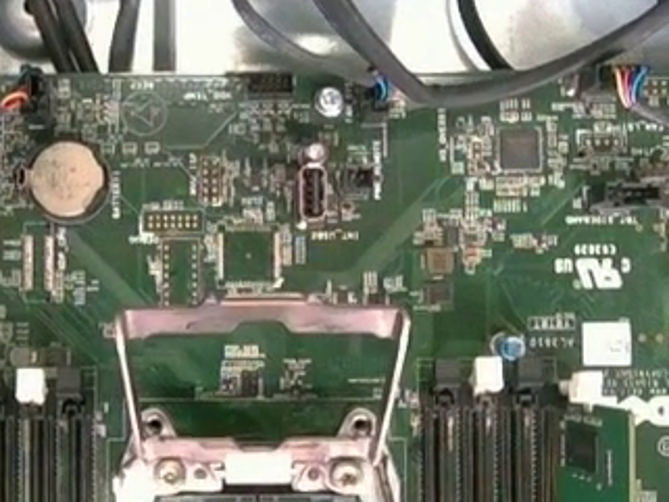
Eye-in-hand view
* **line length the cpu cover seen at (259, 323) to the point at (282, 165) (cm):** 4.3
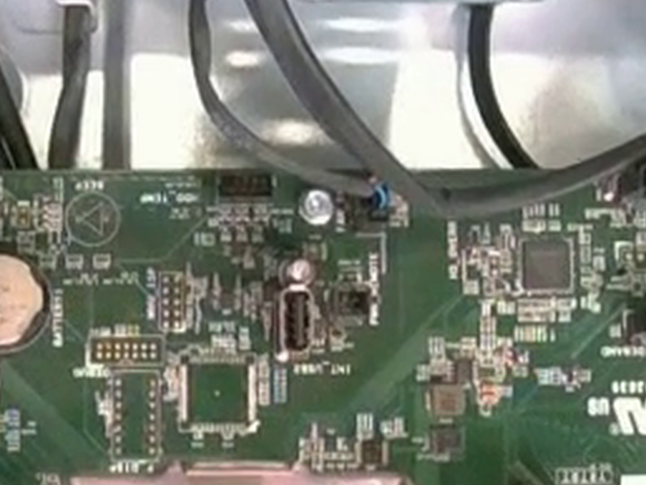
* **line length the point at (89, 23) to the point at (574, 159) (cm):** 12.1
